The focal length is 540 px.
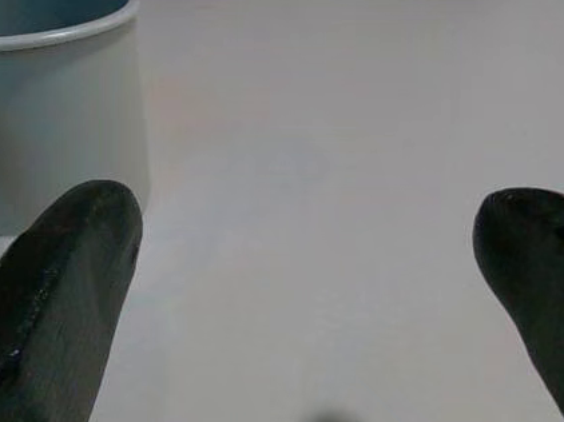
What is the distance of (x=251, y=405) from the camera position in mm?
146

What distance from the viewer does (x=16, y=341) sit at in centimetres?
5.9

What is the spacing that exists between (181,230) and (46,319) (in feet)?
0.464

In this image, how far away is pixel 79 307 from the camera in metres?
0.073

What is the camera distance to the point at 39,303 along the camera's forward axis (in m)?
0.063

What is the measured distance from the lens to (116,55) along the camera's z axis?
164 mm

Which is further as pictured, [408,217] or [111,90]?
[408,217]

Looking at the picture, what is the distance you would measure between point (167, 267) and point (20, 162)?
5.9 centimetres

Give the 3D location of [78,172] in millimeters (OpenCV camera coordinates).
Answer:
(-64, -12, 169)

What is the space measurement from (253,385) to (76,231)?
0.089m

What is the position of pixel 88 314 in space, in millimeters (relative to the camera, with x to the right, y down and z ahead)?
(-27, 14, 76)

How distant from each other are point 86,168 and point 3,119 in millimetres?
30

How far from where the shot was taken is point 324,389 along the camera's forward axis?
151 mm

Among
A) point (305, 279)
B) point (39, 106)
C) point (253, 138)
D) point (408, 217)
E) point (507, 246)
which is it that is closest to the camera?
point (507, 246)

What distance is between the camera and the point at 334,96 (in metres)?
0.312

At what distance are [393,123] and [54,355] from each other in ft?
0.811

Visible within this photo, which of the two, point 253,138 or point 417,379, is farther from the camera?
point 253,138

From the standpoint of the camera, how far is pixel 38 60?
143 mm

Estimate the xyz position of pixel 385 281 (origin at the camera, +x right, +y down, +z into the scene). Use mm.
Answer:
(35, 23, 186)

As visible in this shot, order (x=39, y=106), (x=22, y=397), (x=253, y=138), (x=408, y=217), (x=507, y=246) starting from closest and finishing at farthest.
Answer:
(x=22, y=397), (x=507, y=246), (x=39, y=106), (x=408, y=217), (x=253, y=138)

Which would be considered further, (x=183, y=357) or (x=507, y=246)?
(x=183, y=357)

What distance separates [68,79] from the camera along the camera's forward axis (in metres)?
0.152
